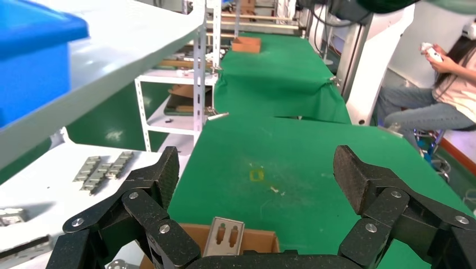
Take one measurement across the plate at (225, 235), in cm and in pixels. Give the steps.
Real size ≈ 4.9 cm
Opposite edges: (208, 236), (241, 243)
Size in the image = √((241 - 208)² + (243 - 236)²) = 34 px
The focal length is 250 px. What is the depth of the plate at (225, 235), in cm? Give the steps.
Distance from the camera = focal length × real size / size in the image = 250 × 4.9 / 34 = 36.0 cm
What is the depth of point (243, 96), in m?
1.287
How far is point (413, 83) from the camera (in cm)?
277.8
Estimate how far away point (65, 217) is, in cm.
56.7
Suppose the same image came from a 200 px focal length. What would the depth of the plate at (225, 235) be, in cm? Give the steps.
Distance from the camera = focal length × real size / size in the image = 200 × 4.9 / 34 = 28.8 cm
